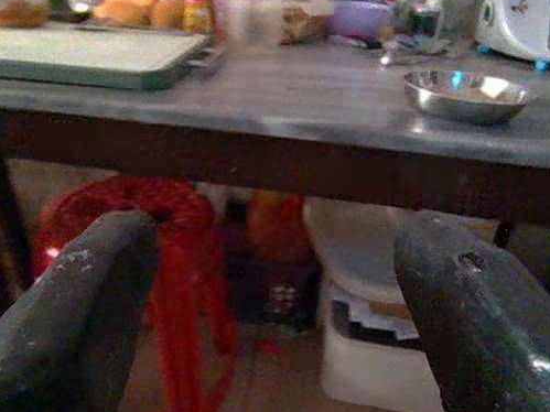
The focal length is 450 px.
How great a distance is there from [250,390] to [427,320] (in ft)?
3.208

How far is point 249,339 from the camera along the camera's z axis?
3.584ft

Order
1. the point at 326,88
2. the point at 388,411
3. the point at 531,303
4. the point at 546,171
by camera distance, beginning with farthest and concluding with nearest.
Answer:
the point at 388,411, the point at 326,88, the point at 546,171, the point at 531,303

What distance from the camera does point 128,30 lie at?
2.217 feet

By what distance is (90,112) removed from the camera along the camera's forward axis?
1.432 ft

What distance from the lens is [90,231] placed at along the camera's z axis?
0.267 ft

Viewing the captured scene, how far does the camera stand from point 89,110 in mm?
436

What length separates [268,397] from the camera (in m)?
0.969

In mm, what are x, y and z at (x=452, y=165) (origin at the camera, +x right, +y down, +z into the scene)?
(166, -38, 435)

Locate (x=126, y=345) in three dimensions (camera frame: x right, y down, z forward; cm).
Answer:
(-2.6, 2.5, 7.7)

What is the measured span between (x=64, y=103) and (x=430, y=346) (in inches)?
17.32

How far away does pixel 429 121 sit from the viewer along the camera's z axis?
0.463m

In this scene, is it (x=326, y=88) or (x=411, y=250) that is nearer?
(x=411, y=250)

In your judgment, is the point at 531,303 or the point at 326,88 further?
the point at 326,88

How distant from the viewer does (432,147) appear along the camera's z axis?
42.3cm

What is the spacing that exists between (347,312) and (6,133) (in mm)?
674

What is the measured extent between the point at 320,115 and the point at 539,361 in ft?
1.356

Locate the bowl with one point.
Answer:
(465,93)
